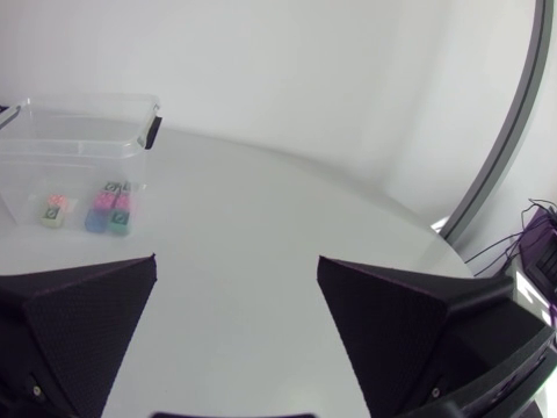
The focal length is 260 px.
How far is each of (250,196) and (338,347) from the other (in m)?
0.332

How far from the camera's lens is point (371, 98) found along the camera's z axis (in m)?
0.631

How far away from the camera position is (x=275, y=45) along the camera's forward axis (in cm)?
54.8

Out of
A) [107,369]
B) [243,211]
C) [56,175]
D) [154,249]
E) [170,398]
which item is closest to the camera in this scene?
[107,369]

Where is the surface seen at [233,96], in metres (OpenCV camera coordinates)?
(-0.110, -0.289, 0.631)

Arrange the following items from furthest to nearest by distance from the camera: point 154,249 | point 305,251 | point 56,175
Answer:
1. point 305,251
2. point 154,249
3. point 56,175

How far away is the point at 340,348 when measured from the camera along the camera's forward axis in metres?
0.327

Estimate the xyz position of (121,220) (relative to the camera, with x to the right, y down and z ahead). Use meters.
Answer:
(-0.229, 0.019, 0.338)

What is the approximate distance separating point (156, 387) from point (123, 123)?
1.340 ft

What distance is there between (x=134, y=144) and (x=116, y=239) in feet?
0.580

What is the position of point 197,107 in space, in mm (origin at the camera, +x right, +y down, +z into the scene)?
(-211, -273, 646)

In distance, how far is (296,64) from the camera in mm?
579

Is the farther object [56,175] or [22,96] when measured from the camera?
[22,96]

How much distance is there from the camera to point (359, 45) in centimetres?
54.3

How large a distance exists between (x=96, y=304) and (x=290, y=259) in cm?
38.8

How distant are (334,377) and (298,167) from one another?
511mm

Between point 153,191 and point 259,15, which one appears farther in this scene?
point 259,15

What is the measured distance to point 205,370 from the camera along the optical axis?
0.843 ft

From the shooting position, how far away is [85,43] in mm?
486

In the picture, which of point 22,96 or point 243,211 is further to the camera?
point 22,96

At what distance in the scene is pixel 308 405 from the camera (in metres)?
0.253

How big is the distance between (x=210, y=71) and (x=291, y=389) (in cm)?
67.5

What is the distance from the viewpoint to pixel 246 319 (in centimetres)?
32.7
